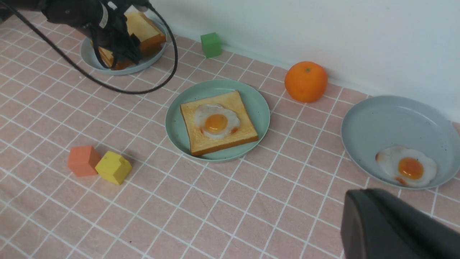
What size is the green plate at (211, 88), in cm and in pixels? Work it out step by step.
Real span ≈ 19.0 cm
Edges: (165, 121), (269, 121)
Span in the image = 269 − 165 = 104 px
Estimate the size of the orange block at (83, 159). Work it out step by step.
Real span ≈ 4.9 cm
Edges: (82, 146), (85, 176)
Span in the image = √((85 − 82)² + (176 − 146)²) = 30 px
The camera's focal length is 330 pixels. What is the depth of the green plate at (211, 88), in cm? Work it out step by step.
Distance = focal length × real span ÷ span in the image = 330 × 19.0 ÷ 104 = 60.3 cm
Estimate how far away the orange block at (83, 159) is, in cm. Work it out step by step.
Distance = focal length × real span ÷ span in the image = 330 × 4.9 ÷ 30 = 53.9 cm
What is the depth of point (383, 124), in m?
0.578
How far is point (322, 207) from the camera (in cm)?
49.2
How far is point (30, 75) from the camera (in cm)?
71.7
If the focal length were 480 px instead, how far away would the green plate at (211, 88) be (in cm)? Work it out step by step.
Distance = focal length × real span ÷ span in the image = 480 × 19.0 ÷ 104 = 87.7 cm
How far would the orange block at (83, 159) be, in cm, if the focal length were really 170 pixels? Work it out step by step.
Distance = focal length × real span ÷ span in the image = 170 × 4.9 ÷ 30 = 27.8 cm
